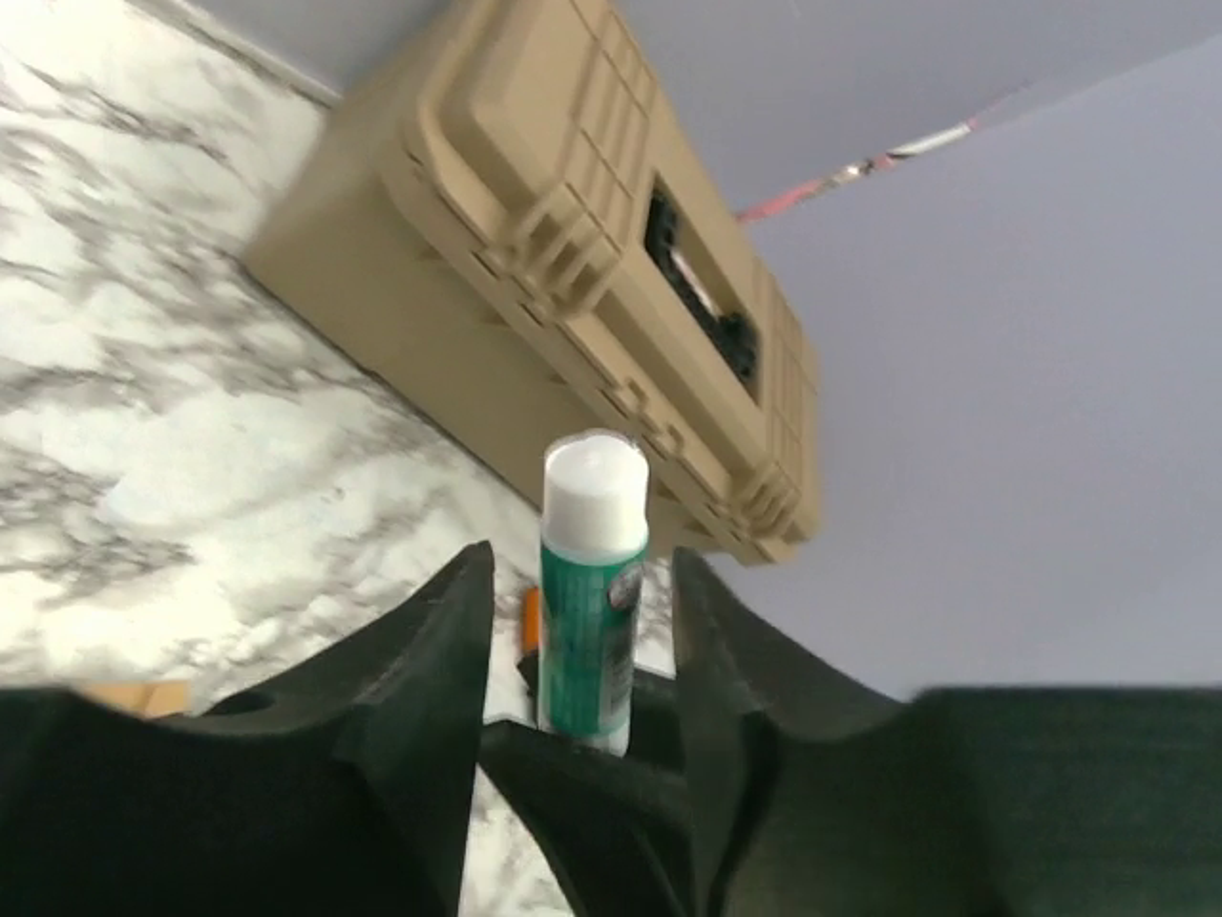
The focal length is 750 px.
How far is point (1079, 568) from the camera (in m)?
0.682
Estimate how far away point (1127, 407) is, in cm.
67.1
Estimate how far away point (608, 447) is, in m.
0.130
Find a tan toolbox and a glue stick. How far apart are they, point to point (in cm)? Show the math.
Tan toolbox: pixel (506, 230), depth: about 37.3 cm
Glue stick: pixel (596, 476), depth: about 12.5 cm
Offset across the image: about 13.1 cm
Depth offset = 37.3 - 12.5 = 24.8 cm
Total distance = sqrt(offset across the image^2 + depth offset^2) = sqrt(13.1^2 + 24.8^2) = 28.0 cm
